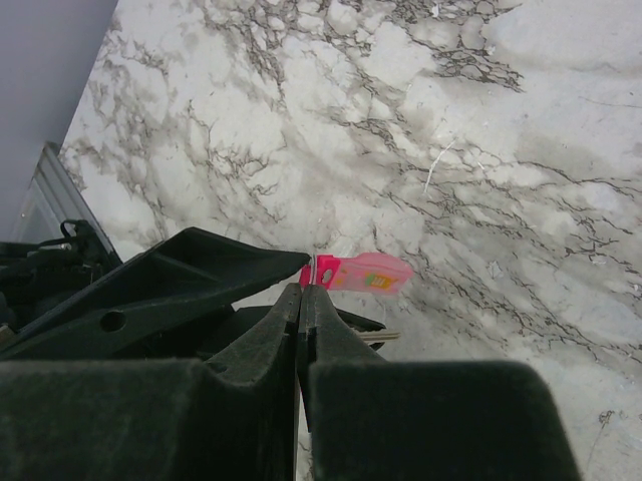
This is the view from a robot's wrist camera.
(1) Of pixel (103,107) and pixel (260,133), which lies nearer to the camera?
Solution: Pixel (260,133).
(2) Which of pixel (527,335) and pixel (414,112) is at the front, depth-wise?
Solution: Pixel (527,335).
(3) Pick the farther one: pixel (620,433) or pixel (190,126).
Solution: Pixel (190,126).
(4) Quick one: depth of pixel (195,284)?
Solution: 0.179 metres.
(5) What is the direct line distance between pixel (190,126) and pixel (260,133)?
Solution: 0.110 metres.
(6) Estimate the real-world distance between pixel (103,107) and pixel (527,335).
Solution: 0.585 metres.
